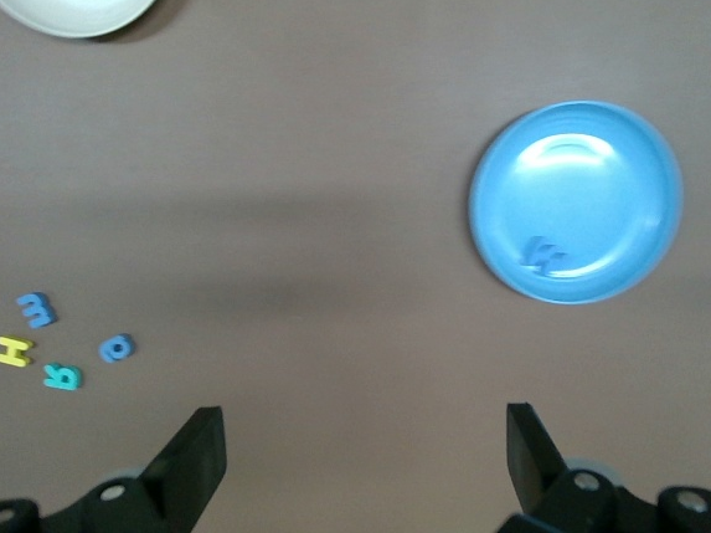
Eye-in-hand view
What planar move lines the claw up with the blue plate at (577, 204), no forward motion? Round it. Don't use digits.
Right by nineteen centimetres / up by six centimetres
What's the approach distance from the fingertips to the blue plate at (577, 204)? Round it. Don't use digits.
Thirty-three centimetres
